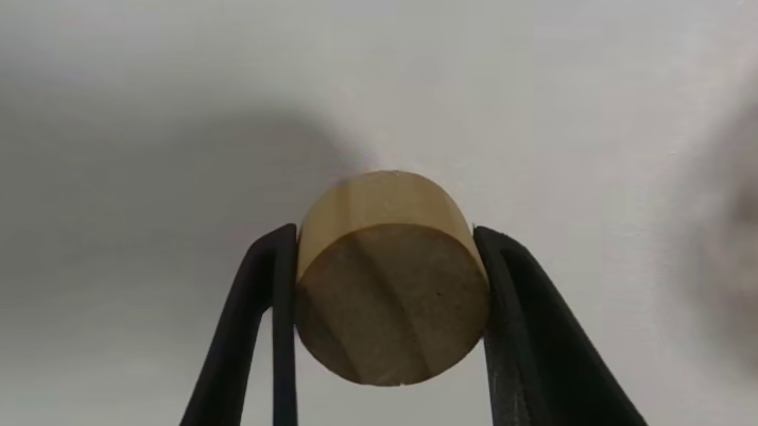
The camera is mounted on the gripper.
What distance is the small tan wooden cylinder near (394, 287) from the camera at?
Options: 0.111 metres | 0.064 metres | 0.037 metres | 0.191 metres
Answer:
0.111 metres
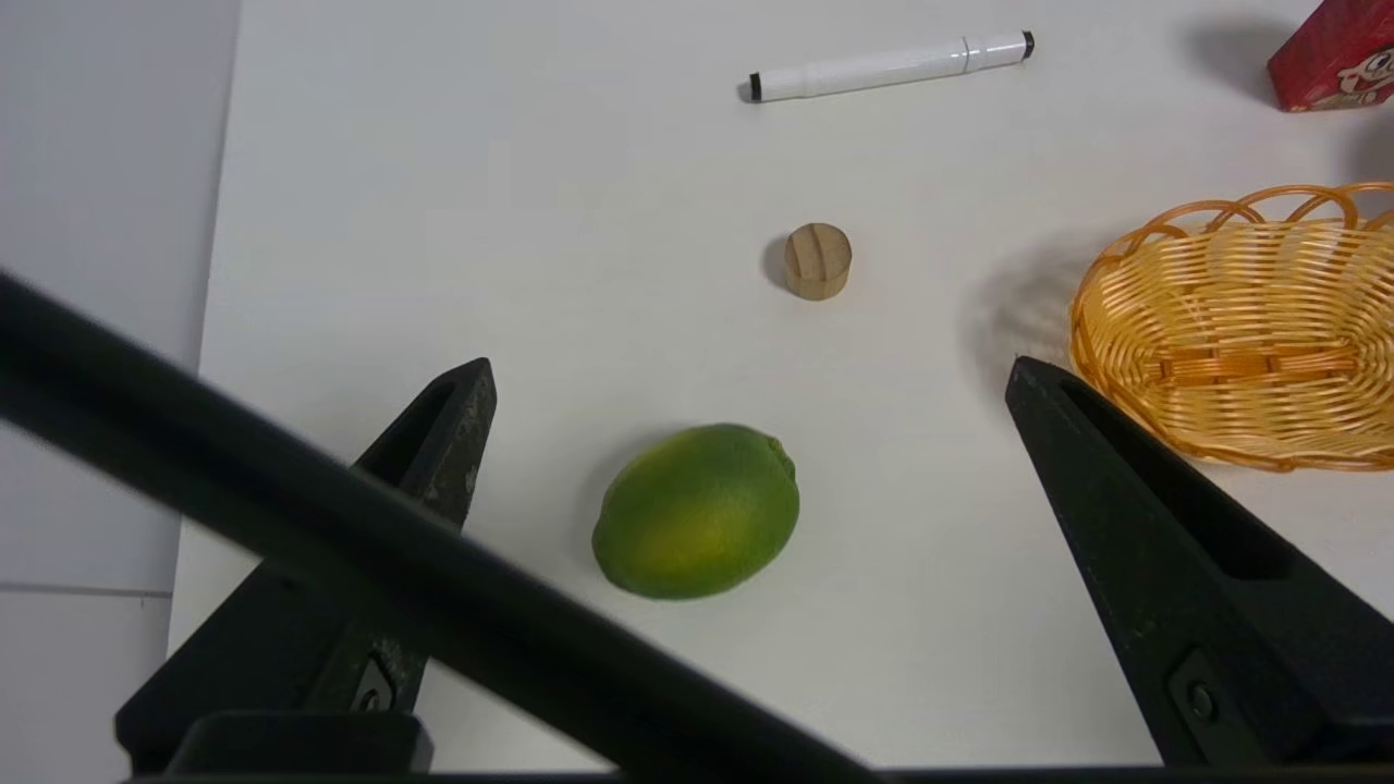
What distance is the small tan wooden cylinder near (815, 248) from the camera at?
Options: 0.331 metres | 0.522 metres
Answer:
0.331 metres
